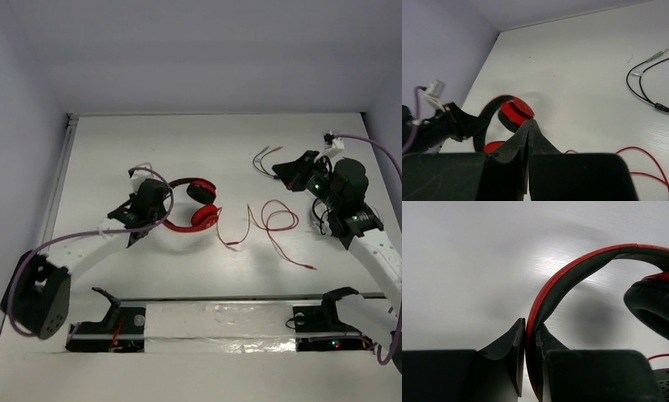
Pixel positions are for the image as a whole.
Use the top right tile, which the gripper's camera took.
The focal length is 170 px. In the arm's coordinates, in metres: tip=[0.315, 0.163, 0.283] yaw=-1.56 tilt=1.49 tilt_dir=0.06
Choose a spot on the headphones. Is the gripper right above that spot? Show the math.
Headphones: pixel (512, 115)
Going straight down, the gripper lands at: (605, 171)
Gap right in the picture ≈ -0.141 m
Gap up in the picture ≈ 0.113 m
Picture right, in the arm's axes = (cos(yaw), sin(yaw)) = (cos(-1.56), sin(-1.56)) = (0.011, -1.000)
Picture up, in the arm's axes = (-sin(yaw), cos(yaw)) = (1.000, 0.011)
Move = gap right * picture right + gap up * picture up = -0.141 * (0.011, -1.000) + 0.113 * (1.000, 0.011) = (0.111, 0.142) m
Target = tip + move = (0.315, 0.163) + (0.111, 0.142) = (0.426, 0.305) m
Length of the move = sqrt(0.111^2 + 0.142^2) = 0.180 m
Lined up (within 0.02 m)? 0.180 >= 0.02, so no
